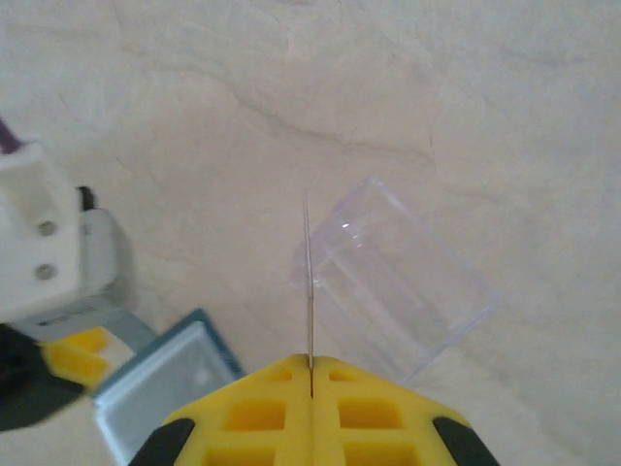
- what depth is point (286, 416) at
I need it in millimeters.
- 65 millimeters
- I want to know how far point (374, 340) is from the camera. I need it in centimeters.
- 26.3 centimeters
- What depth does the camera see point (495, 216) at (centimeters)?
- 27.6 centimeters
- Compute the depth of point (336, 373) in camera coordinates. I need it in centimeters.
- 8.1 centimeters
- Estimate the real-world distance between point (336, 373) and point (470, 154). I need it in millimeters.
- 261 millimeters
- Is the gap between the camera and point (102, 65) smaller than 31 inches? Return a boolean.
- true
